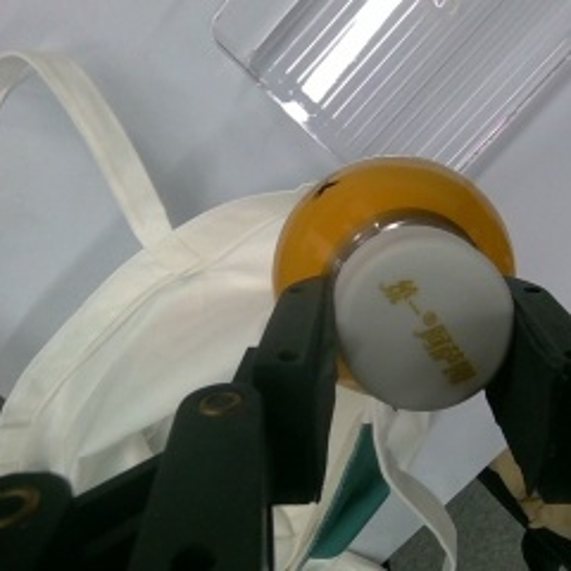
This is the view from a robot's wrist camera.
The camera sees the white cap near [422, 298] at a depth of 8.9 cm.
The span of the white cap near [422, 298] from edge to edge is 3.1 cm.
